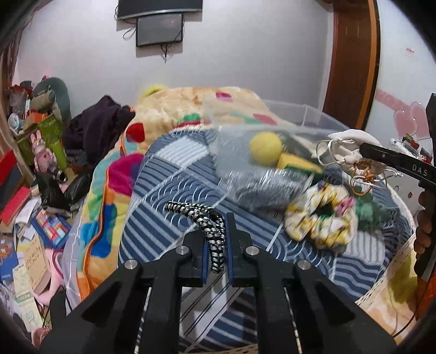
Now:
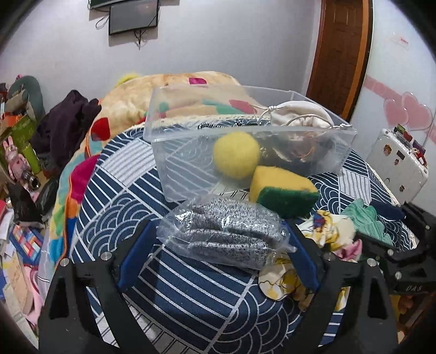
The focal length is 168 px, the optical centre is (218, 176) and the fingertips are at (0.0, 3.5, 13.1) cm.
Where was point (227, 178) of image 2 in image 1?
[260, 163]
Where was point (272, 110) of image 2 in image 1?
[290, 122]
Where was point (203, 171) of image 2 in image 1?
[242, 159]
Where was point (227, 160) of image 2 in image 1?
[260, 149]
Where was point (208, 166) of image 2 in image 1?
[245, 157]
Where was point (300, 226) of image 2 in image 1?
[311, 190]
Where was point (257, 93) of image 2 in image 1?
[277, 107]
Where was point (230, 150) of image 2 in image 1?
[263, 142]
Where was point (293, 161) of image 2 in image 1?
[306, 156]
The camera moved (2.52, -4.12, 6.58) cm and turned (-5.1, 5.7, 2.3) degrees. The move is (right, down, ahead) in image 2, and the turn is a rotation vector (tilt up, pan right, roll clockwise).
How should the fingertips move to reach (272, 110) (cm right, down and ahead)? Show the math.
Match in image 1: (290, 122)
Lens distortion: too large to triangulate
Estimated depth ≈ 21.1 cm
Right of the camera ≈ 7.5 cm
Down from the camera ≈ -9.1 cm
Offset = (right, down, depth) - fingertips = (7.5, -9.1, 21.1) - (0.0, 3.5, 13.1) = (7.5, -12.6, 8.0) cm
Is that point where the fingertips would close? no
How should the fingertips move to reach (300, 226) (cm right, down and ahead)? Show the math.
Match in image 1: (311, 190)
Lens distortion: large, but it has little effect on this depth
Without the rotation = (311, 190) rotated by (5.1, -5.7, -2.3) degrees = (290, 171)
Disparity in y = 171 - 226 = -55 px
Pixels from centre = 171 - 176 = -5 px
Depth = (focal length × move down - pixels from centre × move ahead) / disparity = (168 × (-4.12) - (-5) × 6.58) / (-55) = (-692.16 - (-32.9)) / (-55) = -659.26 / (-55) = 12.0 cm
Right of the camera ≈ 6.7 cm
Down from the camera ≈ 4.1 cm
Offset = (right, down, depth) - fingertips = (6.7, 4.1, 12.0) - (0.0, 3.5, 13.1) = (6.7, 0.6, -1.1) cm
Is that point where the fingertips would close? no
